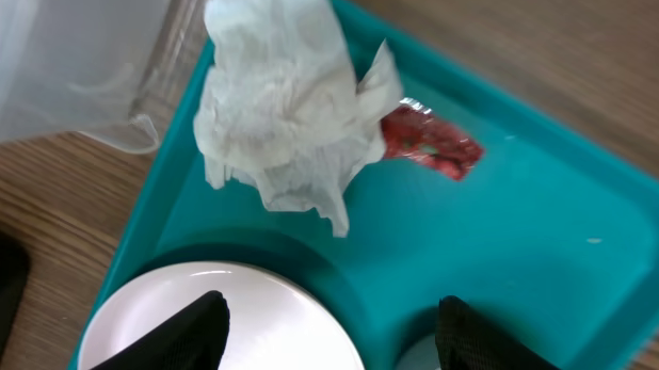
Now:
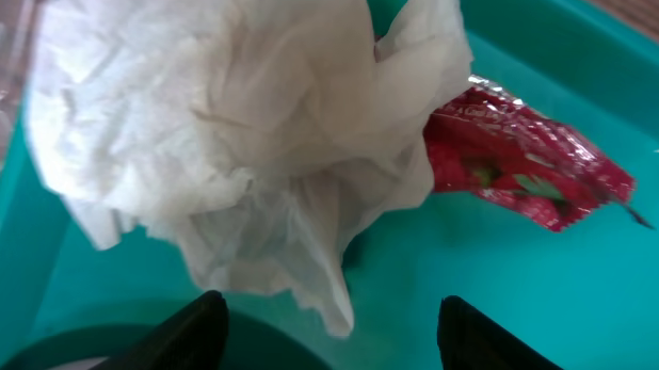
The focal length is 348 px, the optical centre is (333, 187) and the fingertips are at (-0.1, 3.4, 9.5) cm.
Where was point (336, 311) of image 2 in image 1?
[339, 221]
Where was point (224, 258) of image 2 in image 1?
[280, 193]
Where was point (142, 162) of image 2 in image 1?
[243, 142]
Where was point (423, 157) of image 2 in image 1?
[379, 137]
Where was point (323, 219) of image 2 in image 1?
[332, 170]
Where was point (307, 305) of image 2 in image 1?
[324, 216]
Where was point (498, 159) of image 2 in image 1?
[410, 137]
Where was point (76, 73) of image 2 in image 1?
[220, 98]
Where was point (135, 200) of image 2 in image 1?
[238, 160]
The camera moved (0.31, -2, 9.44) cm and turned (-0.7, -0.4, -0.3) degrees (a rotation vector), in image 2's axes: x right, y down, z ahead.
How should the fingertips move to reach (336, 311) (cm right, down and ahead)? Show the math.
Same point in image 1: (339, 221)
Lens distortion: small
With the camera's turn undone = (339, 221) rotated by (0.7, 0.4, 0.3) degrees = (341, 217)
Shift in y = 217 - 311 = -94 px
Pixels from centre = 217 - 187 = 30 px
Depth = (focal length · move down - pixels from centre · move ahead) / shift = (348 · (-2) - 30 · 9.44) / (-94) = (-696 - 283.2) / (-94) = -979.2 / (-94) = 10.4 cm
Right of the camera = (x - centre x) · depth / focal length = (336 - 333) · 10.4 / 348 = 0.1 cm
Down from the camera = (y - centre y) · depth / focal length = (311 - 187) · 10.4 / 348 = 3.7 cm
Offset = (right, down, depth) - fingertips = (0.1, 3.7, 10.4) - (-0.1, 3.4, 9.5) = (0.2, 0.3, 0.9) cm
Between the fingers? maybe
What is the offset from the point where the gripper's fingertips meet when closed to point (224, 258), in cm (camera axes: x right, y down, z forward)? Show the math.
Same point in image 1: (280, 193)
Lens distortion: small
With the camera's turn undone = (280, 193) rotated by (0.7, 0.4, 0.3) degrees = (282, 188)
Shift in y = 188 - 258 = -70 px
Pixels from centre = 188 - 187 = 1 px
Depth = (focal length · move down - pixels from centre · move ahead) / shift = (348 · (-2) - 1 · 9.44) / (-70) = (-696 - 9.44) / (-70) = -705.44 / (-70) = 10.1 cm
Right of the camera = (x - centre x) · depth / focal length = (224 - 333) · 10.1 / 348 = -3.2 cm
Down from the camera = (y - centre y) · depth / focal length = (258 - 187) · 10.1 / 348 = 2.1 cm
Offset = (right, down, depth) - fingertips = (-3.2, 2.1, 10.1) - (-0.1, 3.4, 9.5) = (-3.1, -1.3, 0.6) cm
Between the fingers? maybe
